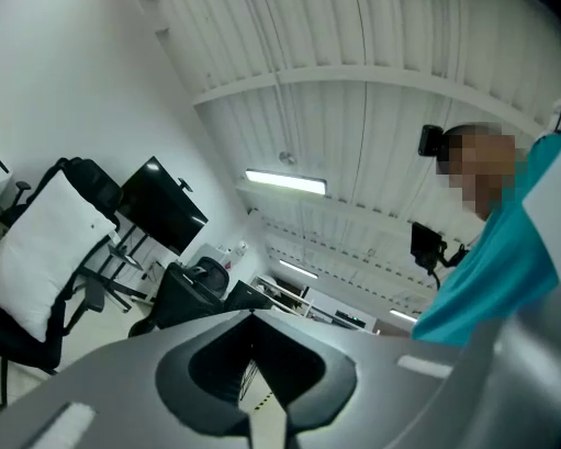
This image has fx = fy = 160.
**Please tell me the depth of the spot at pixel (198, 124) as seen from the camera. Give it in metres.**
2.10 m

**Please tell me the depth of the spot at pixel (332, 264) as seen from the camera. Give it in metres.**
4.12 m

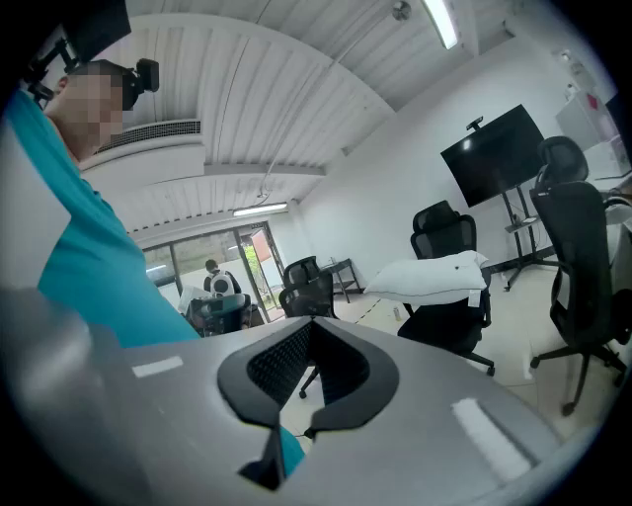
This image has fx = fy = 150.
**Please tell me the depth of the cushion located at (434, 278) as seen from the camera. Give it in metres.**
0.61 m

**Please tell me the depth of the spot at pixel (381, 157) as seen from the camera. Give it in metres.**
2.10 m

